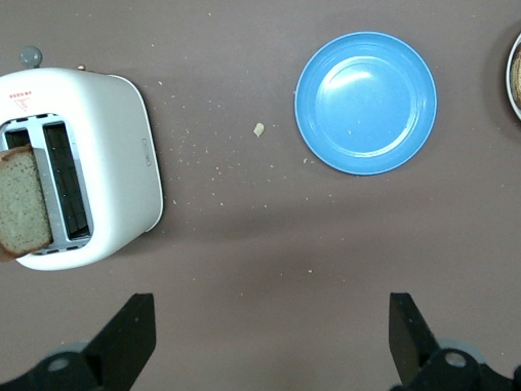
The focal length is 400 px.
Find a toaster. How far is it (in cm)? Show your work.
Location: (84, 121)
Endpoints: (48, 68), (96, 261)
Apparent size = √((96 - 48)² + (261 - 68)²) = 199 px
Real size ≈ 21.4 cm
Distance from the camera = focal length · real size / apparent size = 400 · 21.4 / 199 = 43.0 cm
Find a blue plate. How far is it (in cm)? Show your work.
Location: (364, 92)
Endpoints: (295, 103), (436, 103)
Apparent size = 436 - 295 = 141 px
Real size ≈ 19.8 cm
Distance from the camera = focal length · real size / apparent size = 400 · 19.8 / 141 = 56.2 cm
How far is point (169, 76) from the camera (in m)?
0.574
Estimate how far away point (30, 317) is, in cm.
60.6
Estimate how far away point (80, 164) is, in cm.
42.3
